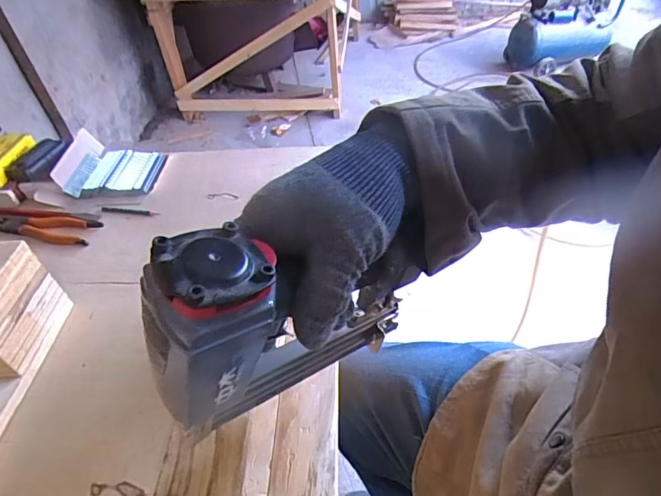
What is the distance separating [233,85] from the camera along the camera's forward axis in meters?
2.03

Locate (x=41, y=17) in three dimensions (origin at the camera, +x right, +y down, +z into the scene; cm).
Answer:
(-86.4, -69.1, 133.6)

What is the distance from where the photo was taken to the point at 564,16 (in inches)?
78.16

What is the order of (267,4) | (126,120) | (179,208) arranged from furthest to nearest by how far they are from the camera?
(126,120) → (267,4) → (179,208)

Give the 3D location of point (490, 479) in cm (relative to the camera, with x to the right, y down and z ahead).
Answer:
(14.9, 21.4, 40.6)

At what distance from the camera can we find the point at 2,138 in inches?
31.11

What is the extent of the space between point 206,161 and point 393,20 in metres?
1.88

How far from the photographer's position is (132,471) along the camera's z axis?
446 mm

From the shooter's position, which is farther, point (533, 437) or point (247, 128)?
point (247, 128)

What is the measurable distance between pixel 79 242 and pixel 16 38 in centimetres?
94.3

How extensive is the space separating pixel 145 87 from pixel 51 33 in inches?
21.17

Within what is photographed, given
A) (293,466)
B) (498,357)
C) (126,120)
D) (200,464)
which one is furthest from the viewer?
(126,120)

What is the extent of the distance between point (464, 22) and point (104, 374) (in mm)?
2483

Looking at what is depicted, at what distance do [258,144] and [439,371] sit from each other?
1.47m

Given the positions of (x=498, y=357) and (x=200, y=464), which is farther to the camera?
(x=498, y=357)

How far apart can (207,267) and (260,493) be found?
0.955ft

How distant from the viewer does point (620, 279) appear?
0.22 meters

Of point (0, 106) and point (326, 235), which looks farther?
point (0, 106)

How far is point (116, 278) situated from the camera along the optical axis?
635 millimetres

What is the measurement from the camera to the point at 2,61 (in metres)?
1.23

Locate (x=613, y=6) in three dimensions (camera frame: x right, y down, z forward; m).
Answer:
(1.450, -1.237, 2.172)

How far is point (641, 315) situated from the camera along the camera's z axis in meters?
0.21

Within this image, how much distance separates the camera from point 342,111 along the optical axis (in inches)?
78.91
